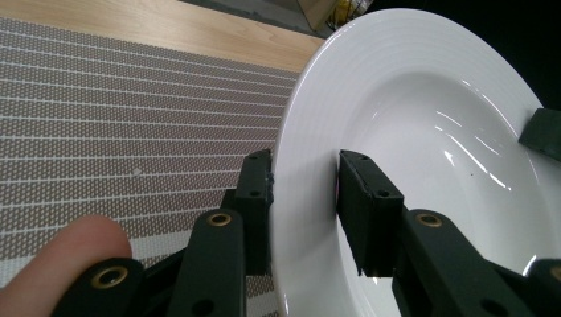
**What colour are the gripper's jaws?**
The gripper's jaws are black.

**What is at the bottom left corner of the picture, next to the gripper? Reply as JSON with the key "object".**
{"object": "human finger"}

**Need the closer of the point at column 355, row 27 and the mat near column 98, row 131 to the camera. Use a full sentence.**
Comparing the point at column 355, row 27 and the mat near column 98, row 131, the smaller distance from the camera belongs to the point at column 355, row 27.

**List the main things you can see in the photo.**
plate, striped placemat, wooden table, gripper, fingertip

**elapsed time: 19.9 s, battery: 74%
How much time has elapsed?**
The elapsed time is 19.9 s.

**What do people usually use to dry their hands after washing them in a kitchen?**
a towel

